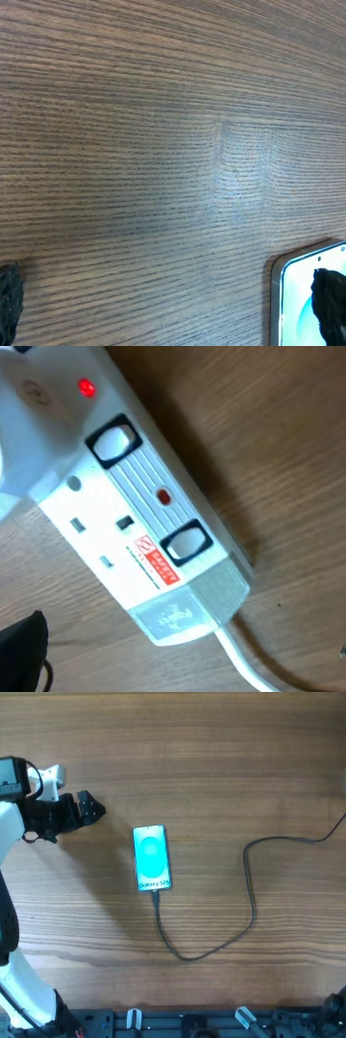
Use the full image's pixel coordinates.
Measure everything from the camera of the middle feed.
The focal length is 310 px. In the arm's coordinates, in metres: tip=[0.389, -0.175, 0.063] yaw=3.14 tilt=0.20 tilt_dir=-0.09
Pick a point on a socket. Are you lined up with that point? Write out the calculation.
Socket: at (134, 510)
Spot straight below the gripper: (221, 547)
Offset right in the image ≈ -0.039 m
Offset up in the image ≈ 0.018 m
Image right, in the arm's axes = (cos(yaw), sin(yaw)) = (cos(3.14), sin(3.14)) = (-1.000, 0.002)
Image up, in the arm's axes = (-sin(yaw), cos(yaw)) = (-0.002, -1.000)
Move = offset right × image right + offset up × image up = -0.039 × (-1.000, 0.002) + 0.018 × (-0.002, -1.000) = (0.039, -0.018) m
New position = tip + move = (0.389, -0.175) + (0.039, -0.018) = (0.428, -0.193) m
Length of the move = √(0.039² + (-0.018)²) = 0.043 m
Lined up (within 0.02 m)? 0.043 ≥ 0.02, so no
